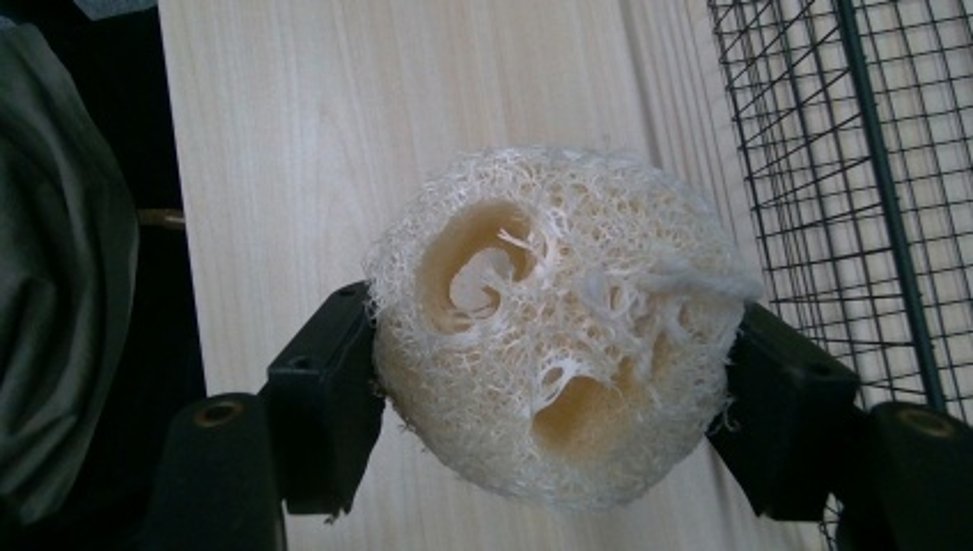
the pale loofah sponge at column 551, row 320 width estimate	0.061 m
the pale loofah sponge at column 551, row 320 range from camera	0.077 m
